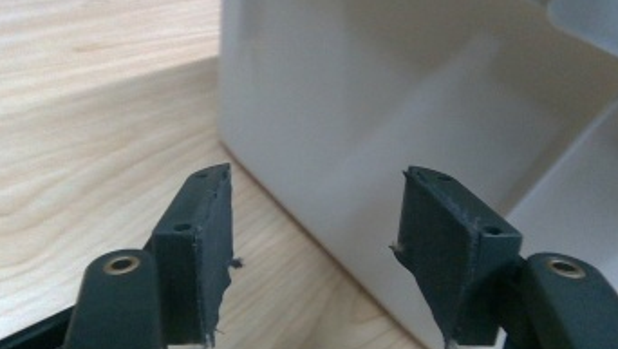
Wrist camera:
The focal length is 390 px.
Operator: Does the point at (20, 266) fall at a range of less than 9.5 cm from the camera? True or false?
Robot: false
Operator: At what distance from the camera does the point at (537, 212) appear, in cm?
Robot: 9.8 cm
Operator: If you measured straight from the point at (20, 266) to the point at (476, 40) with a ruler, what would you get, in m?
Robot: 0.163 m
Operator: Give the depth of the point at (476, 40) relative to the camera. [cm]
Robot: 9.3 cm
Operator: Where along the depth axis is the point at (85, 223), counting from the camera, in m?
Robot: 0.153 m
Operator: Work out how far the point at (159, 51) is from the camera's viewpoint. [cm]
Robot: 25.1 cm
